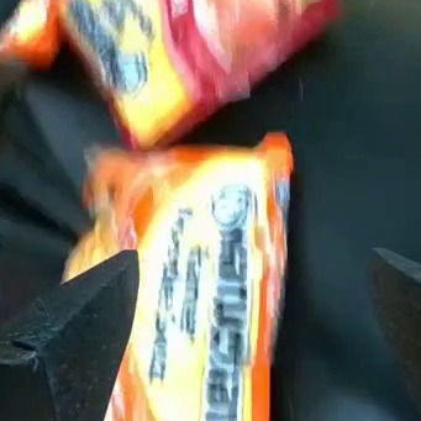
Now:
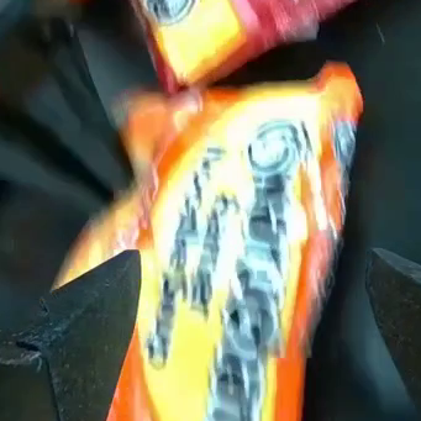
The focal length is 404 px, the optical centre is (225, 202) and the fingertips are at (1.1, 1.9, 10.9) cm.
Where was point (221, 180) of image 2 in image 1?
[193, 235]
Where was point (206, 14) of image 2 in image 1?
[157, 86]
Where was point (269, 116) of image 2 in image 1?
[226, 182]
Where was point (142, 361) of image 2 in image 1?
[142, 381]
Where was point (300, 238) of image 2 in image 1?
[258, 277]
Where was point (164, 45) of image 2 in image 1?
[124, 111]
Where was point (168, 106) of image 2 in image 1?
[131, 160]
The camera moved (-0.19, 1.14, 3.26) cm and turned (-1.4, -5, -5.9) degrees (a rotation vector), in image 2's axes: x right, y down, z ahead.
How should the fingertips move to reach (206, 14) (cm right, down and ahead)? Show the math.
Match in image 1: (157, 86)
Lens distortion: small
Corrected for the turn = (157, 86) rotated by (1.4, 5, 5.9) degrees = (205, 72)
Disparity in y = 72 - 14 = 58 px
Pixels from centre = 72 - 202 = -130 px
Depth = (focal length * move down - pixels from centre * move ahead) / disparity = (404 * 1.14 - (-130) * 3.26) / 58 = (460.56 - (-423.8)) / 58 = 884.36 / 58 = 15.2 cm
Right of the camera = (x - centre x) * depth / focal length = (206 - 225) * 15.2 / 404 = -0.7 cm
Down from the camera = (y - centre y) * depth / focal length = (14 - 202) * 15.2 / 404 = -7.1 cm
From the fingertips = (right, down, depth) - fingertips = (-0.7, -7.1, 15.2) - (1.1, 1.9, 10.9) = (-1.8, -9.0, 4.3) cm
Between the fingers? no
